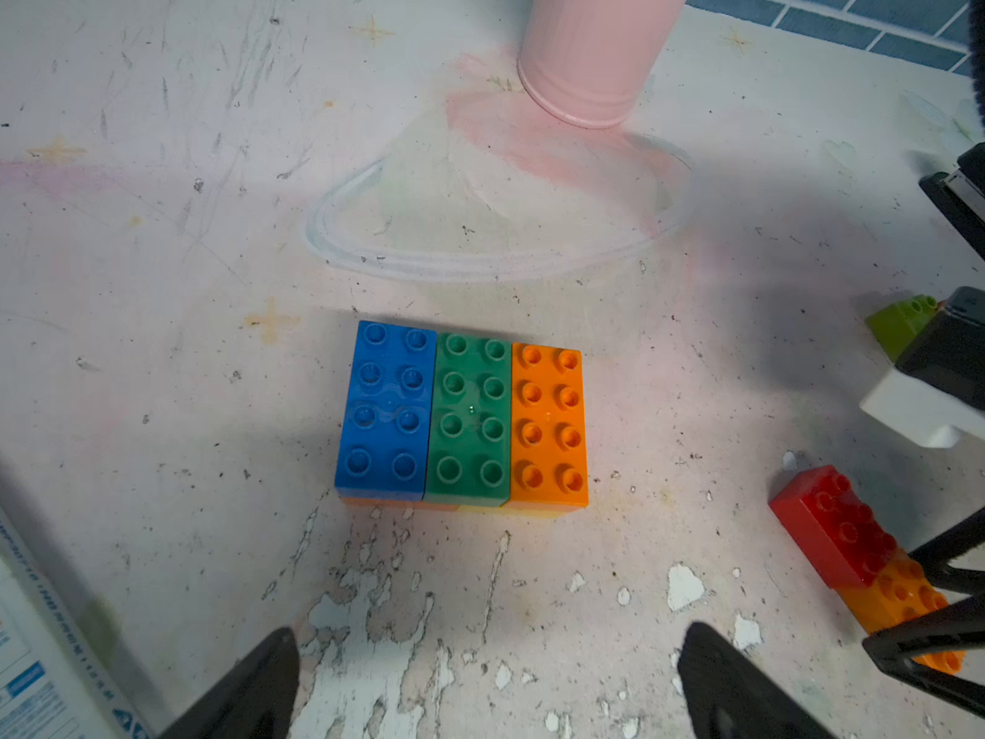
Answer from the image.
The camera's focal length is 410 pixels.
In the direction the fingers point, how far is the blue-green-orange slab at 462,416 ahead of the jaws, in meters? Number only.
0.081
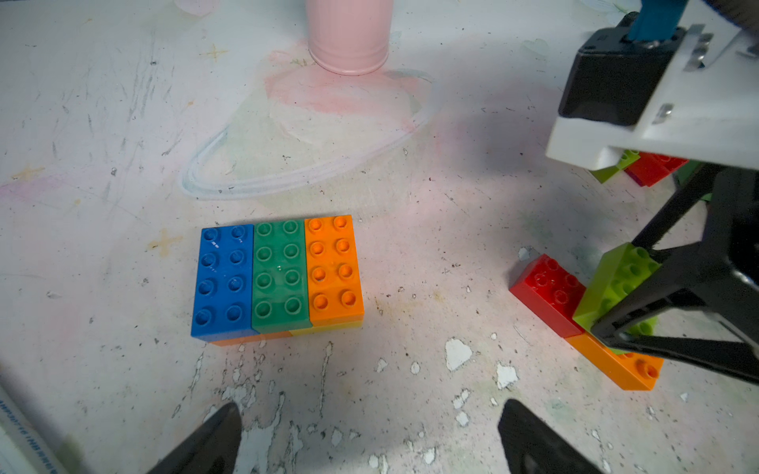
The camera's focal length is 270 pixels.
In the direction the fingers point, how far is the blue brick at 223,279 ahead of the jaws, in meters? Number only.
0.072
